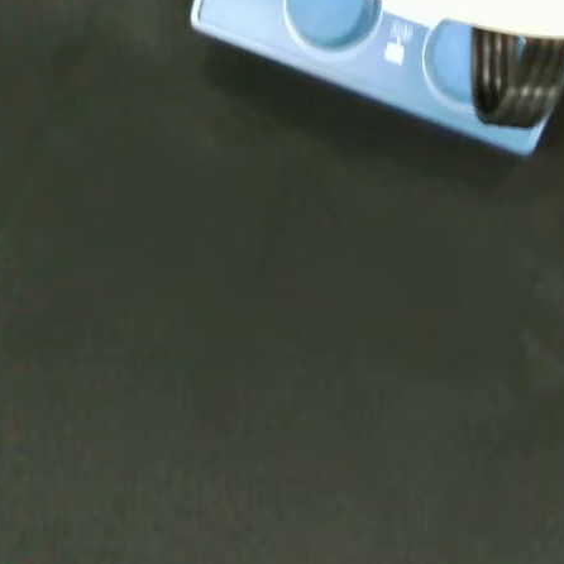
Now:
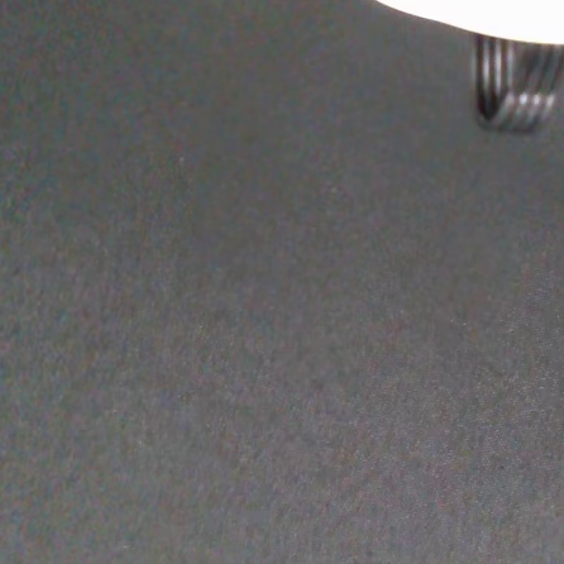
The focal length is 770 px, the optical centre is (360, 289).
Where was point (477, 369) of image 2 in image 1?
[388, 496]
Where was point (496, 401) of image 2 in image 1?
[402, 519]
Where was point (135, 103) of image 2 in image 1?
[161, 323]
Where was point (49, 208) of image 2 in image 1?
[102, 392]
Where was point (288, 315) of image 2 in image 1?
[257, 460]
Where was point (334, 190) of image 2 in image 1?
[288, 374]
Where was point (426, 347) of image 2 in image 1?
[352, 481]
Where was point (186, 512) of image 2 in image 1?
out of view
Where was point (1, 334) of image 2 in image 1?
[64, 479]
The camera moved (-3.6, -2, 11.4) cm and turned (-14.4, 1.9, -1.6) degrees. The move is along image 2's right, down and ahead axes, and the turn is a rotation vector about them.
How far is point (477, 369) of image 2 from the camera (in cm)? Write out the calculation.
In image 1: (388, 496)
Lens distortion: small
Corrected for the turn = (388, 496) rotated by (14.4, -1.9, 1.6) degrees = (359, 298)
Shift in x = 359 − 477 = -118 px
Pixels from centre = 359 − 360 = -1 px
Depth = (focal length × move right − pixels from centre × move ahead) / shift = (770 × (-3.6) − (-1) × 11.4) / (-118) = (-2772 − (-11.4)) / (-118) = -2760.6 / (-118) = 23.4 cm
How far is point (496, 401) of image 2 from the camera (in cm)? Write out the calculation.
In image 1: (402, 519)
Lens distortion: small
Corrected for the turn = (402, 519) rotated by (14.4, -1.9, 1.6) degrees = (372, 320)
Shift in x = 372 − 496 = -124 px
Pixels from centre = 372 − 360 = 12 px
Depth = (focal length × move right − pixels from centre × move ahead) / shift = (770 × (-3.6) − 12 × 11.4) / (-124) = (-2772 − 136.8) / (-124) = -2908.8 / (-124) = 23.5 cm
